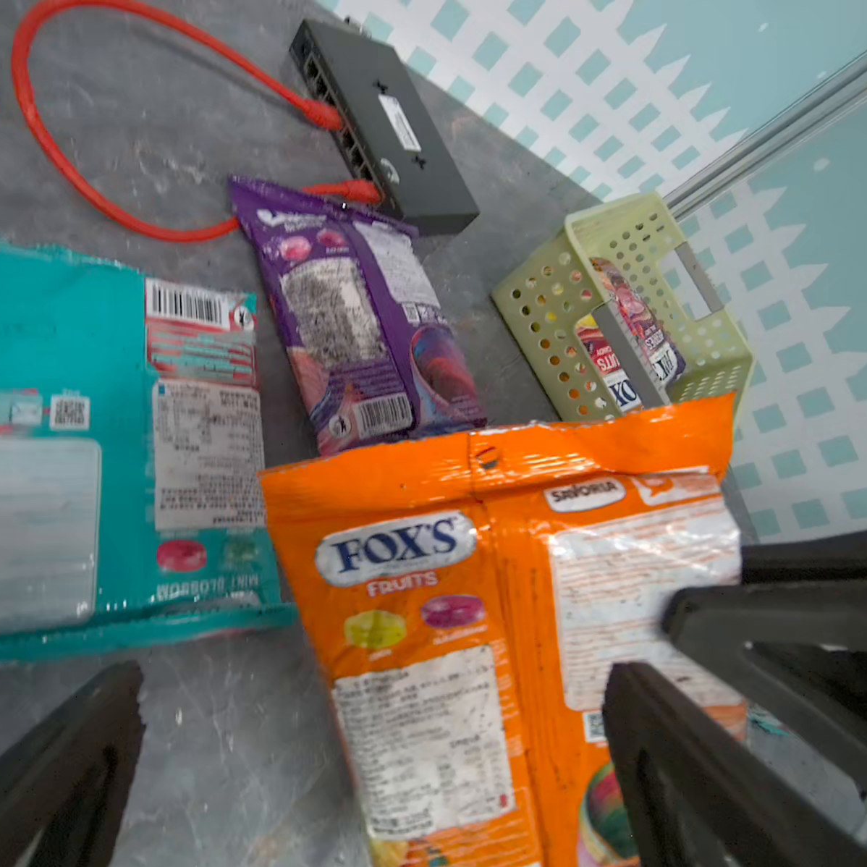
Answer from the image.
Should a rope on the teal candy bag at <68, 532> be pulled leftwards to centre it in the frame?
no
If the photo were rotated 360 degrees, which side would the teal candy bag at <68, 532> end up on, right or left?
left
